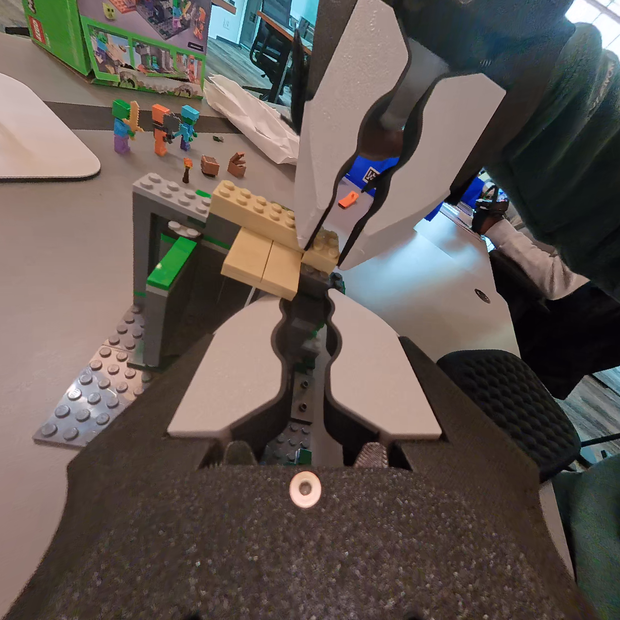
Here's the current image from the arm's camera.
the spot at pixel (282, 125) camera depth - 42.3 cm.
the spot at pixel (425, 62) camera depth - 11.5 cm.
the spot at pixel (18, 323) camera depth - 13.4 cm.
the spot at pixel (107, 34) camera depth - 30.3 cm.
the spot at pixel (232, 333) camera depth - 9.4 cm.
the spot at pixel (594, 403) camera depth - 224.9 cm.
